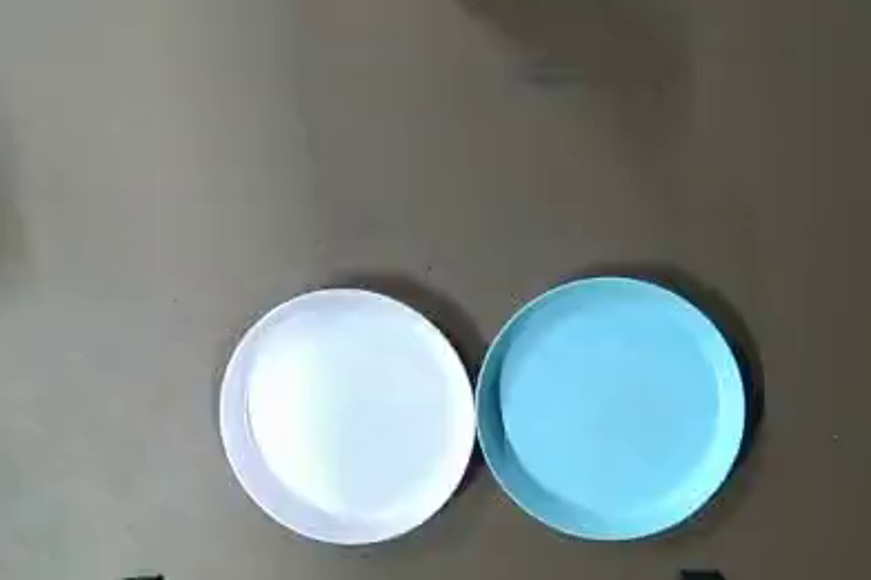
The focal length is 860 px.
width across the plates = 7.2 inches
